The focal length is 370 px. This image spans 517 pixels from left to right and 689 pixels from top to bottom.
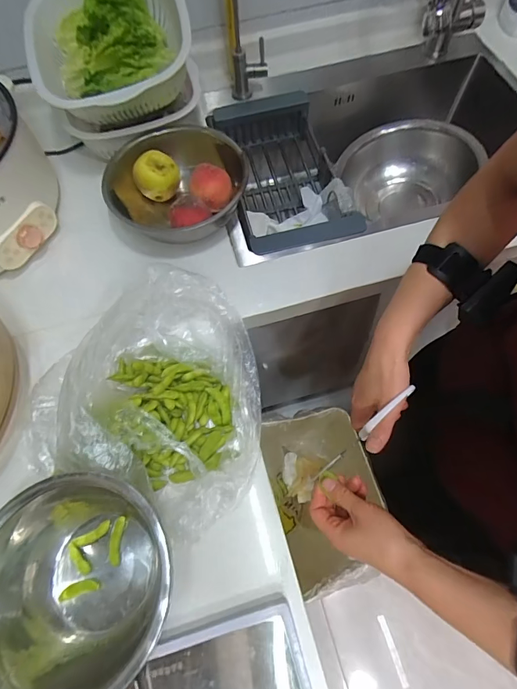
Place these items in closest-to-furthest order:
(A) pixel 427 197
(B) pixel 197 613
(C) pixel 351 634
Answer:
(B) pixel 197 613, (A) pixel 427 197, (C) pixel 351 634

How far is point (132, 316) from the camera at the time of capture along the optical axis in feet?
1.674

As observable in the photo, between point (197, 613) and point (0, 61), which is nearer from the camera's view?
point (197, 613)

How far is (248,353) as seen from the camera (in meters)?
0.479

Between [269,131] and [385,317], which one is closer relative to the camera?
[385,317]

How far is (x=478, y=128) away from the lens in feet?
2.583

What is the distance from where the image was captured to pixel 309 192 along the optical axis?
70.3 cm

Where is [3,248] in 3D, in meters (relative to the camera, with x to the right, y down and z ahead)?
(-0.371, -0.139, 0.536)

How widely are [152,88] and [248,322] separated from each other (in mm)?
359

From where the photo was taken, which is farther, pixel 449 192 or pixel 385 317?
pixel 449 192

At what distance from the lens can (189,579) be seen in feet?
1.356

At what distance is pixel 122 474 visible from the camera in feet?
1.228

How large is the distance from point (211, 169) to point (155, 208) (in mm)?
135

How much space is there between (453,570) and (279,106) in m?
0.813

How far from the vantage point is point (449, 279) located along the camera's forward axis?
1.248 ft

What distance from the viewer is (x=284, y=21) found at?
0.726 meters

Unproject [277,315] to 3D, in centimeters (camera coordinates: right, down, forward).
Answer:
(2.9, -4.5, 56.6)

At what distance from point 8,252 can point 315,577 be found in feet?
2.165

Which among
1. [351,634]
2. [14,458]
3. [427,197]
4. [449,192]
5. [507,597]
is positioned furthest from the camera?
[351,634]

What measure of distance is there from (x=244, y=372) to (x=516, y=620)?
0.338 m

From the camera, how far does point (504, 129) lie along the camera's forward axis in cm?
77.1

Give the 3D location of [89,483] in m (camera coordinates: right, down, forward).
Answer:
(-0.174, 0.142, 0.379)

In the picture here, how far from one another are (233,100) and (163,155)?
10.89 inches
